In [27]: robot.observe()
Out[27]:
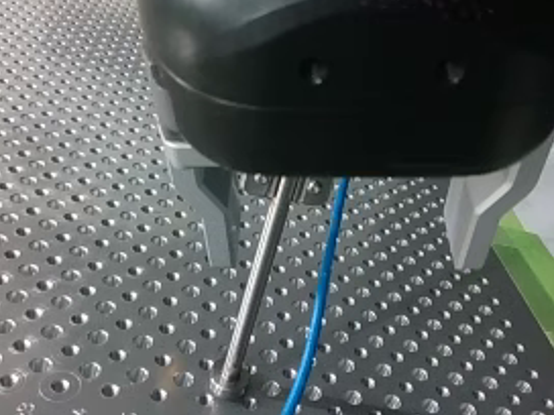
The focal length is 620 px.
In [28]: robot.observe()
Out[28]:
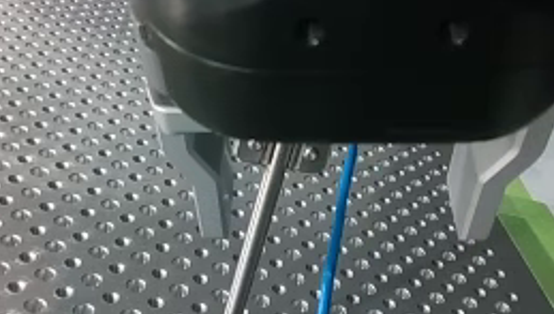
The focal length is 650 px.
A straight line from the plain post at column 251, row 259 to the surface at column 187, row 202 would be 0.131m long.
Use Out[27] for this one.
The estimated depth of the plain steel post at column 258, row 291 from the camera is 0.249m.
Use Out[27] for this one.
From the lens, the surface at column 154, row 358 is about 0.282m away.
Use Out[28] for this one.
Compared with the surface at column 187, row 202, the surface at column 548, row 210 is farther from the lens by 0.101m.
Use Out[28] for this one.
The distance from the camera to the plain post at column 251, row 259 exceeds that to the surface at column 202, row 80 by 0.151m.
